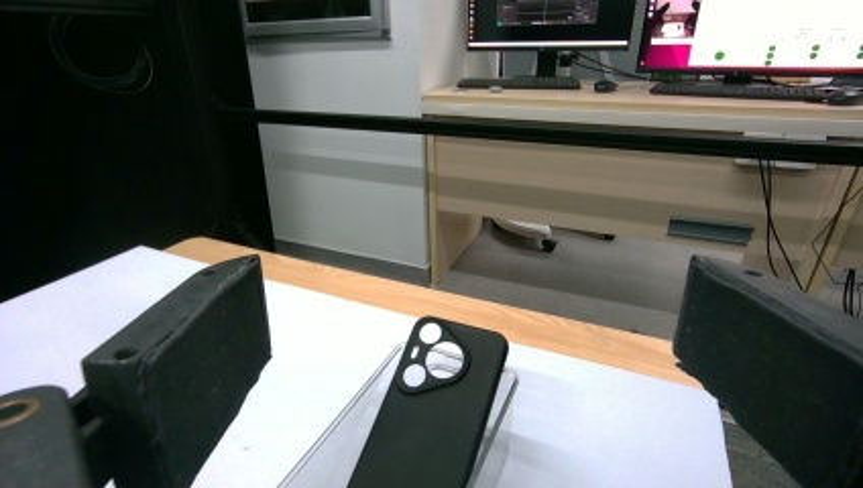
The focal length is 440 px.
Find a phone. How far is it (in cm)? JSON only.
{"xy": [432, 413], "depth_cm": 30.9}
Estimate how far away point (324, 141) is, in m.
1.734
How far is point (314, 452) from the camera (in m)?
0.266
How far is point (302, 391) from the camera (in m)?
0.413
